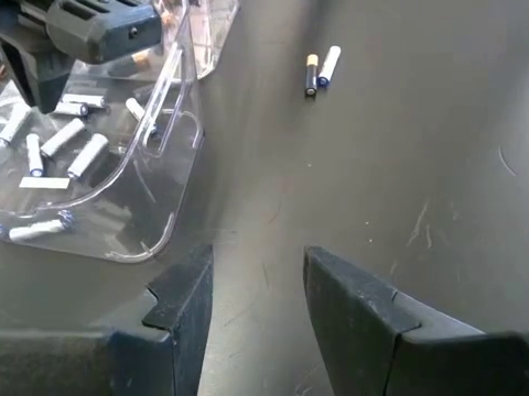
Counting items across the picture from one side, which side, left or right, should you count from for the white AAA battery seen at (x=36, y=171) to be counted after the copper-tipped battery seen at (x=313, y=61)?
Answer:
right
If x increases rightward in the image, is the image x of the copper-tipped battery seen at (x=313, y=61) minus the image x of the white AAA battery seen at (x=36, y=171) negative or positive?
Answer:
positive
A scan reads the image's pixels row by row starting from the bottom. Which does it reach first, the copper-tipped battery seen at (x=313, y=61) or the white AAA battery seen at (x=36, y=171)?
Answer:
the white AAA battery
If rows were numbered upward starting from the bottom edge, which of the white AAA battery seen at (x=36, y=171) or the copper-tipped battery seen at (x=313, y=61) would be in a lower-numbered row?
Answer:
the white AAA battery
